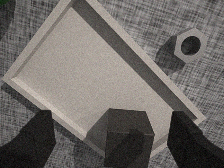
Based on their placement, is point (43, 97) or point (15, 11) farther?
point (43, 97)

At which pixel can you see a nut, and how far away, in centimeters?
[195,48], 12.4 centimeters

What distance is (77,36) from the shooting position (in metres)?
0.128

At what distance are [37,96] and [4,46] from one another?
56 mm

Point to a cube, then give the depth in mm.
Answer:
(128, 140), 115 mm

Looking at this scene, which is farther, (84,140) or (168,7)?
(84,140)

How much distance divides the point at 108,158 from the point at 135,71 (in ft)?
0.270

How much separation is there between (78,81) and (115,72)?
3.8 centimetres

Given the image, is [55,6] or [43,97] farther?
[43,97]

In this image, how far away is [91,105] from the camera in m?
0.150

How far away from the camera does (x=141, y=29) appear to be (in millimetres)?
127

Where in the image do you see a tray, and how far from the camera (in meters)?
(94, 75), 0.139 meters

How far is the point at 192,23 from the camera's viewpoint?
0.124 meters

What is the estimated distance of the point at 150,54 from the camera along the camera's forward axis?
134 mm

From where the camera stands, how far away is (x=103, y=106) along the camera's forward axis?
0.150 metres

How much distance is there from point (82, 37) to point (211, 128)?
17.2 cm

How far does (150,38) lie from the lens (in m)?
0.129

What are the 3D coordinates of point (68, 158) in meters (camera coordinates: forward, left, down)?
(0.178, 0.056, 0.095)

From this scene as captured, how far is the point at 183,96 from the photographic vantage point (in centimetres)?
13.4

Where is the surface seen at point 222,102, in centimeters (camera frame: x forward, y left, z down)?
(14.8, -11.8, 2.0)
